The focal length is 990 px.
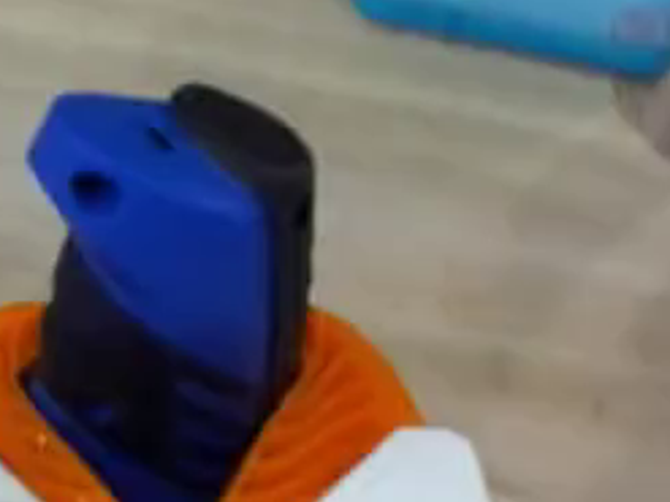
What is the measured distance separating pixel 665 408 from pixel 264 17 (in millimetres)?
340

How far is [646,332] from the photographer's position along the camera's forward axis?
2.065 feet

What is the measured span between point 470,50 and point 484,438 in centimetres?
25.6

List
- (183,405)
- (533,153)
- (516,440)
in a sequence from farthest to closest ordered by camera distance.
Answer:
(533,153)
(516,440)
(183,405)

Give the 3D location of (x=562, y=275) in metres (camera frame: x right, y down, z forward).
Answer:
(0.133, 0.015, 0.632)

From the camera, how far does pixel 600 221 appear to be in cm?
65.2

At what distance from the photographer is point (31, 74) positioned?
0.607 metres

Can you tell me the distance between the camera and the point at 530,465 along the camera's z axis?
1.910 ft

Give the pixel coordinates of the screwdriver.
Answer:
(174,251)

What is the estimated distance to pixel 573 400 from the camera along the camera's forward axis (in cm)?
60.3

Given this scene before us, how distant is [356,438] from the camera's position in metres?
0.145

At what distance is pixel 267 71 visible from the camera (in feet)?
2.110

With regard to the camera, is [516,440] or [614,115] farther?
[614,115]

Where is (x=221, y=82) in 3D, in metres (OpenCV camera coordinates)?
(-0.073, -0.107, 0.632)

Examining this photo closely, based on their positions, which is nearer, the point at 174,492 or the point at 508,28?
the point at 174,492

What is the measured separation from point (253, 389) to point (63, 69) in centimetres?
50.5

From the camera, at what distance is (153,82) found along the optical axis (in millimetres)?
620

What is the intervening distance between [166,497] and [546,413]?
1.526ft
